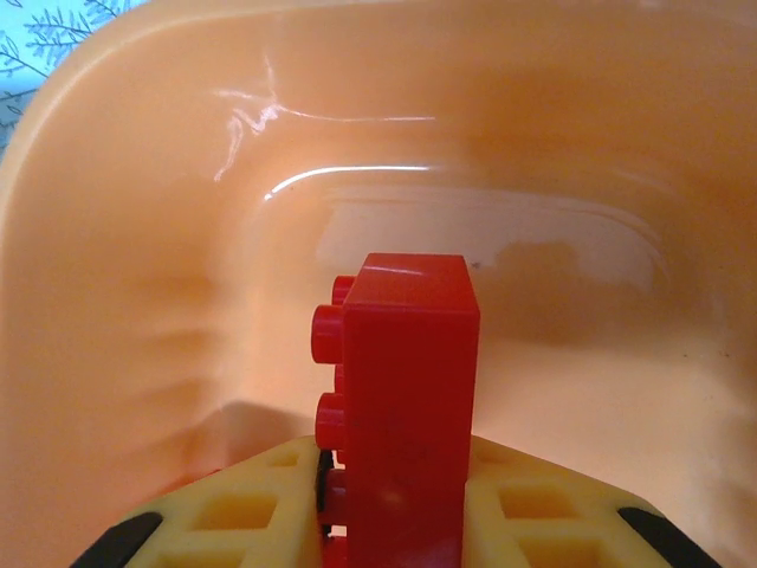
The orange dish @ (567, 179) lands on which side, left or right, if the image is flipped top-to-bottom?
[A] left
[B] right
B

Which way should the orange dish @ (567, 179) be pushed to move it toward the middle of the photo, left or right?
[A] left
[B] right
A

